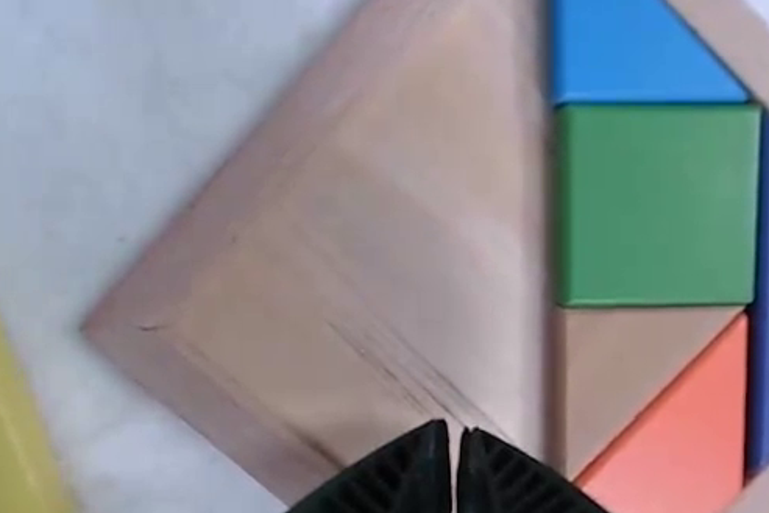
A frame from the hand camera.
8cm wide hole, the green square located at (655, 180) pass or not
Yes
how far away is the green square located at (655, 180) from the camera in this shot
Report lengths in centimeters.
12.4cm
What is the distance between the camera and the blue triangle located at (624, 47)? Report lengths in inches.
4.8in
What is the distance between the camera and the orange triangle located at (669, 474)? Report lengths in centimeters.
13.2cm
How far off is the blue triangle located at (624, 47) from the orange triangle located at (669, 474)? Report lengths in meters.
0.077m
